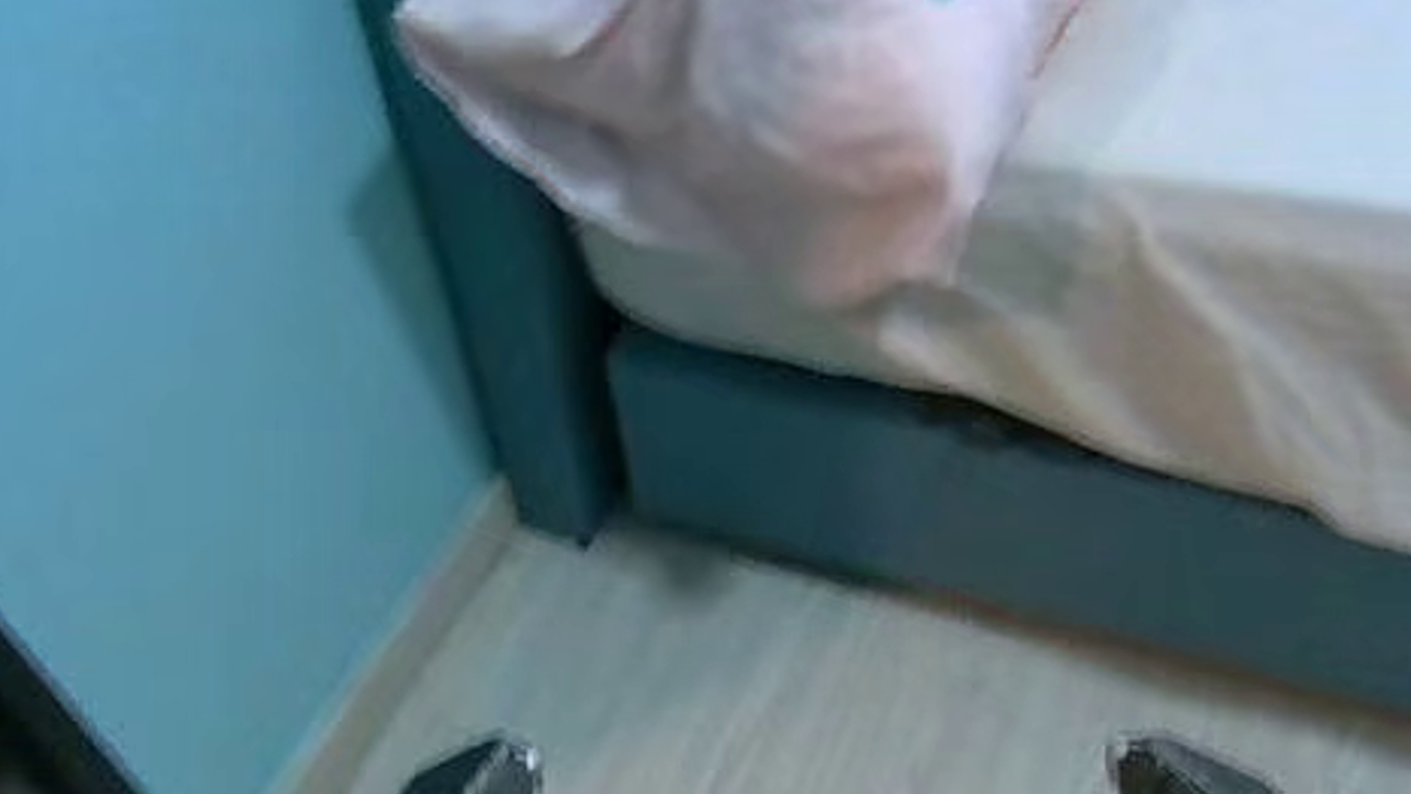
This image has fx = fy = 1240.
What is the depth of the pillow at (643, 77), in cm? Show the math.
Physical size ≈ 34.9 cm
Edges: (425, 77), (1034, 77)
Apparent size = 1034 - 425 = 609 px
Distance from the camera = focal length · physical size / apparent size = 1240 · 34.9 / 609 = 71.1 cm
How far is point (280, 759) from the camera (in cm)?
95.9
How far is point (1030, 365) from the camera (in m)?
0.798
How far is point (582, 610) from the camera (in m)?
1.092
